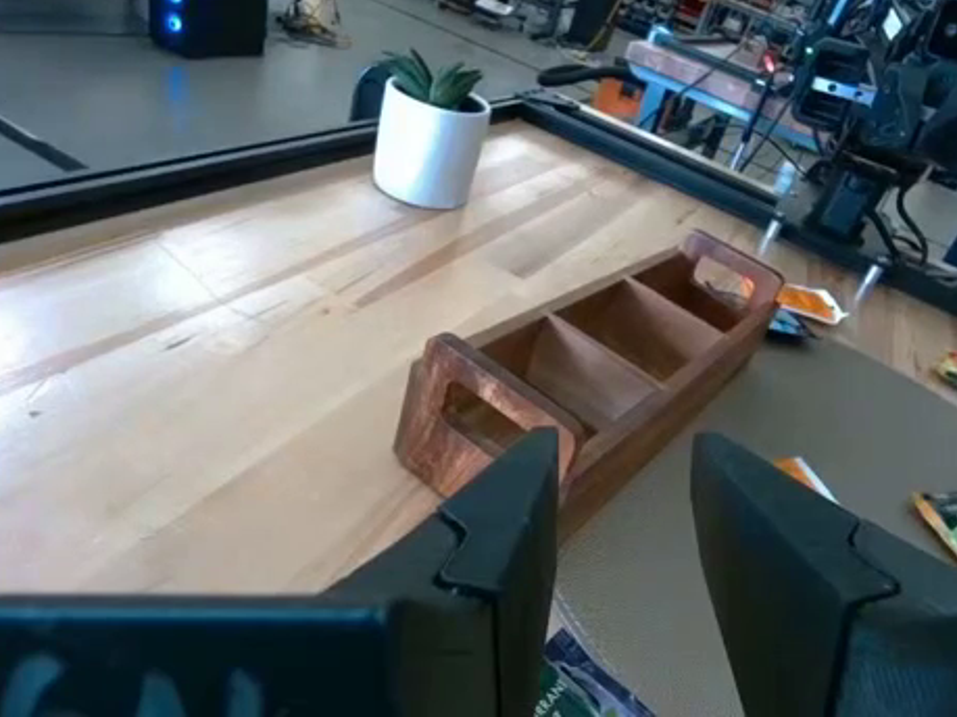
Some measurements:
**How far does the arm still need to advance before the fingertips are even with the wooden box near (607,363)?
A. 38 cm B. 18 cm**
B

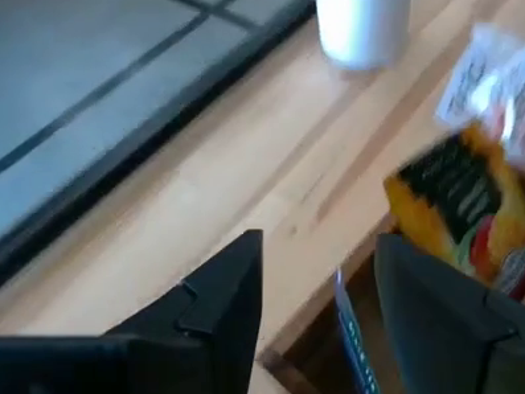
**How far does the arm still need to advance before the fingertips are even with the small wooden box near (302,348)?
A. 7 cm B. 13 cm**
A

